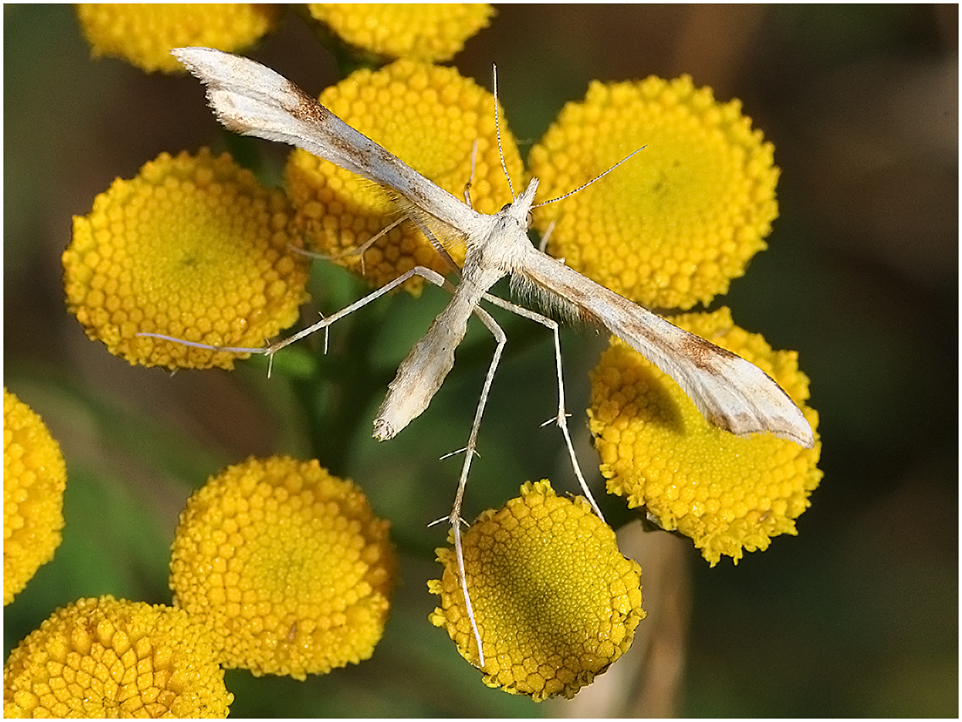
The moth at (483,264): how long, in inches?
approximately 1.0 inches
